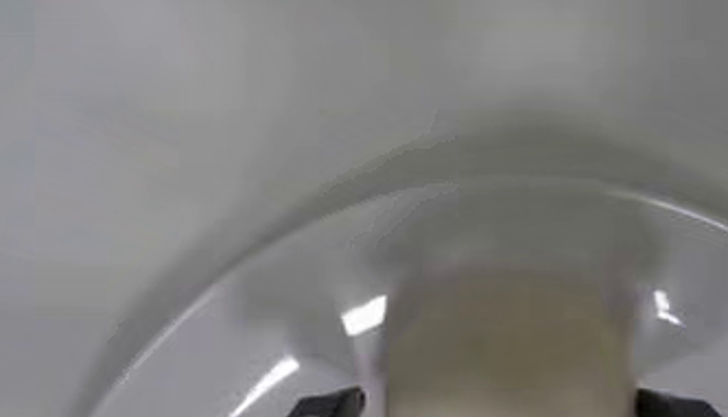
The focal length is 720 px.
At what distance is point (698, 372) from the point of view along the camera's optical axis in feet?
0.749

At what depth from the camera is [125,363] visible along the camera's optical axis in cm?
25.9

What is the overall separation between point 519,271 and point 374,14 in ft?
0.353

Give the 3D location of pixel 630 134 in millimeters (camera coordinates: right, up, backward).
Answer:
(96, 27, -249)

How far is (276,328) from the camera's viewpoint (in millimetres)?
236

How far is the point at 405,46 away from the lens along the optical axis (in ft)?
0.860

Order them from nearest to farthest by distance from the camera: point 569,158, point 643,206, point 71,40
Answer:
point 643,206
point 569,158
point 71,40

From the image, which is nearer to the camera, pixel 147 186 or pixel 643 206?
pixel 643 206

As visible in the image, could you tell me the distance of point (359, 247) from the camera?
0.761 ft

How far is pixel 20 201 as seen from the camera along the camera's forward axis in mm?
270

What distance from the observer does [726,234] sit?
21.7 centimetres

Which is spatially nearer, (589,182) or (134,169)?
(589,182)

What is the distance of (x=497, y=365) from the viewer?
236mm

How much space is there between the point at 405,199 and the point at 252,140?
0.066 meters

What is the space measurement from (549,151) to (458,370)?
0.084 meters

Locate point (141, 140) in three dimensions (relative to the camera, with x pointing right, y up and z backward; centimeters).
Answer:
(-7.8, 2.4, -26.9)

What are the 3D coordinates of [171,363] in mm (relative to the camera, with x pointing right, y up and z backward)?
(-60, -49, -235)

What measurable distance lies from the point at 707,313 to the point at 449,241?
0.090 metres

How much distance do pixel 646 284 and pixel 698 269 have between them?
0.058 feet

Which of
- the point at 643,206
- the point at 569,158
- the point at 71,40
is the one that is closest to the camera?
the point at 643,206

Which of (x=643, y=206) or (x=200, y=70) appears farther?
(x=200, y=70)

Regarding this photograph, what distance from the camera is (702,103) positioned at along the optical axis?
0.811ft

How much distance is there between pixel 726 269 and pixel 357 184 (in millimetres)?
129
